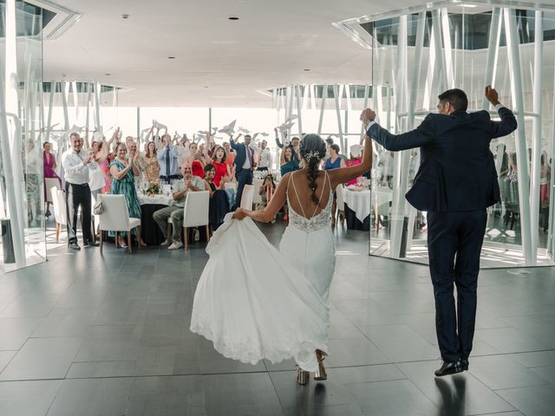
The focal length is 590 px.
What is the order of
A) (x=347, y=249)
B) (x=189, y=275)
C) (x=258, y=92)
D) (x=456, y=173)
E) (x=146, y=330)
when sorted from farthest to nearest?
1. (x=258, y=92)
2. (x=347, y=249)
3. (x=189, y=275)
4. (x=146, y=330)
5. (x=456, y=173)

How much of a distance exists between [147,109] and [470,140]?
3150cm

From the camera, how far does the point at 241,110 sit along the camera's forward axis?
108 ft

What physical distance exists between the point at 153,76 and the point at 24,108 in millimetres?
8867

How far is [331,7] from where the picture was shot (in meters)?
8.19

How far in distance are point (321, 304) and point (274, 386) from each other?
0.62m

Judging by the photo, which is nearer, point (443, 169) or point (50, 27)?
point (443, 169)

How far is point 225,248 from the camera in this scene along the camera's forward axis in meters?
3.88

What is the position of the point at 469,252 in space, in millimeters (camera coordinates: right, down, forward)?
(1266, 294, 3914)

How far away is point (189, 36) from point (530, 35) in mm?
5656

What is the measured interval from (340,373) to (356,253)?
5208 mm

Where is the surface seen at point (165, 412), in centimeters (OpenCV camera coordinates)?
(-64, 117, 340)

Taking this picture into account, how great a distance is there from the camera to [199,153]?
1367 cm

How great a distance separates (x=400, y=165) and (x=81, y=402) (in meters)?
6.11

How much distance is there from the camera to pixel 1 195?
7.68m

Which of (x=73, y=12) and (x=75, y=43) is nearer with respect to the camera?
(x=73, y=12)

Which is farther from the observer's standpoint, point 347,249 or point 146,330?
point 347,249

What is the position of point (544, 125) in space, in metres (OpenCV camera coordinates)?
(3.70, -1.15, 8.23)

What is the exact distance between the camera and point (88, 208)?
966 centimetres

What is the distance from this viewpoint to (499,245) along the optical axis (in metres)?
8.21

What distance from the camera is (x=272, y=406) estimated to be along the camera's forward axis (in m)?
3.50

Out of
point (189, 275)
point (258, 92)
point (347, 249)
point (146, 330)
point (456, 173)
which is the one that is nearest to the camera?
point (456, 173)

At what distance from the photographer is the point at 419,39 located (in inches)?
323
